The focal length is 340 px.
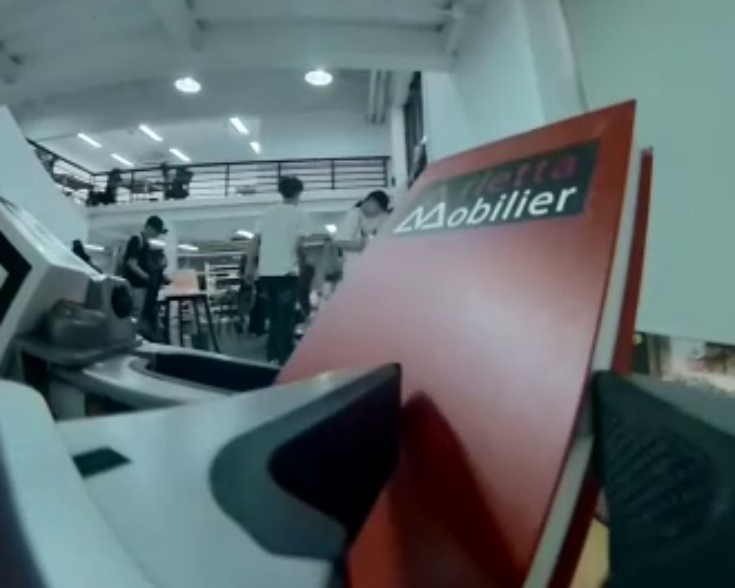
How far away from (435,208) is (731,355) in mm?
1558

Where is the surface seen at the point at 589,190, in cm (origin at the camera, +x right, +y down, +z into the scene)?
(7.4, -3.3, 9.4)

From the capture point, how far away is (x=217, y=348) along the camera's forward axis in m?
4.10

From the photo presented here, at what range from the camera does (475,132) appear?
184.3 centimetres

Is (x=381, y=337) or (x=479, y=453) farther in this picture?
(x=381, y=337)

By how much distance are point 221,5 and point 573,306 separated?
8.990 feet

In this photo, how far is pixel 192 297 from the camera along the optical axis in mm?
3735

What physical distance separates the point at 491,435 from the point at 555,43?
5.281 ft

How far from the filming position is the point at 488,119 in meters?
1.59

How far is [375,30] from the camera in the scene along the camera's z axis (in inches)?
80.14

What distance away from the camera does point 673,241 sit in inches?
29.44

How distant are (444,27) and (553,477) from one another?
274.5 cm

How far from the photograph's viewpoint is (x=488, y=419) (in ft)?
0.31

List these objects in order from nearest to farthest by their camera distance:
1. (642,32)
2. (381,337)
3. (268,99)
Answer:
1. (381,337)
2. (642,32)
3. (268,99)

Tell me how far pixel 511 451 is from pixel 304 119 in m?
5.51

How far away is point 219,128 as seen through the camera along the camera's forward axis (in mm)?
5312

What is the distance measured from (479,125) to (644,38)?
1168 millimetres

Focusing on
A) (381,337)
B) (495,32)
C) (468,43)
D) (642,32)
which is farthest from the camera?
(468,43)

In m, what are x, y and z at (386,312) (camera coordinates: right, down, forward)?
(0.007, 0.008, 0.142)

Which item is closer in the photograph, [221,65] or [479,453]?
[479,453]

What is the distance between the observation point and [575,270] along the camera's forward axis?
0.09 metres

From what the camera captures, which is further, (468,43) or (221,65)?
(221,65)

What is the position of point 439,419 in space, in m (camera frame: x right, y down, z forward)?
(0.021, 0.040, 0.108)
